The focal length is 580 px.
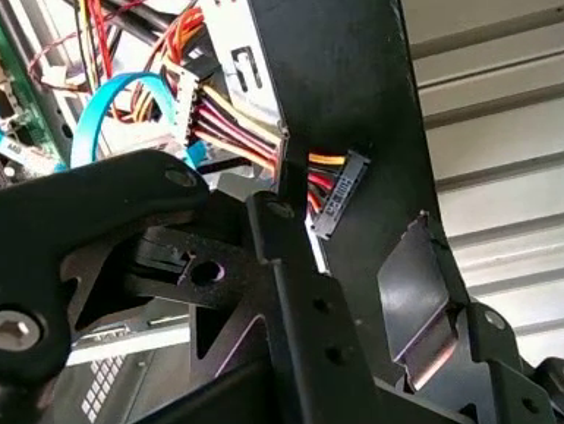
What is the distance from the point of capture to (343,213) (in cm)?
16.5

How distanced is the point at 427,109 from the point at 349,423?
0.913 ft

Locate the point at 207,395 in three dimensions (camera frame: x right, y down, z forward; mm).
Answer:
(-10, 24, 74)

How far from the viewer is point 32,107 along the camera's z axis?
326 millimetres

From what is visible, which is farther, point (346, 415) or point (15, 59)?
point (15, 59)

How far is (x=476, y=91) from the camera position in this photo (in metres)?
0.321

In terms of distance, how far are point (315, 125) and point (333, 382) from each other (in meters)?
0.090

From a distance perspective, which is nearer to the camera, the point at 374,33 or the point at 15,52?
the point at 374,33

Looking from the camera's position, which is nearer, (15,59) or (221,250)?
(221,250)

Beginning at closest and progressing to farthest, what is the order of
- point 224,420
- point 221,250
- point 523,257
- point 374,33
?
point 224,420
point 221,250
point 374,33
point 523,257

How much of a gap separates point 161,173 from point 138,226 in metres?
0.014

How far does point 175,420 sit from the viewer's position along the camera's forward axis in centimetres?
6.9

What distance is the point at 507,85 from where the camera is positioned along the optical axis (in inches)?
12.54

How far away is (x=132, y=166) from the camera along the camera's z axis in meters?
0.106

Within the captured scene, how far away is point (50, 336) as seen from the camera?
0.234 ft

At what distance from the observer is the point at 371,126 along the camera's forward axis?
0.154 m

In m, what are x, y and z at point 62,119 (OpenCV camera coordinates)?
(-0.124, -0.052, 0.338)

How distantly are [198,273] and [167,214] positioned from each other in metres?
0.018

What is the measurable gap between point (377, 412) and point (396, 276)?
0.082 metres

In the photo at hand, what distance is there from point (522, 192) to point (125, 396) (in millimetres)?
253

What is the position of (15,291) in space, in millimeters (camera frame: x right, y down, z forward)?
(-34, 10, 74)

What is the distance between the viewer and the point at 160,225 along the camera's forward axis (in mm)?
104

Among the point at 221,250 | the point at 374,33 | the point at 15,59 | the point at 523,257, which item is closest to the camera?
the point at 221,250
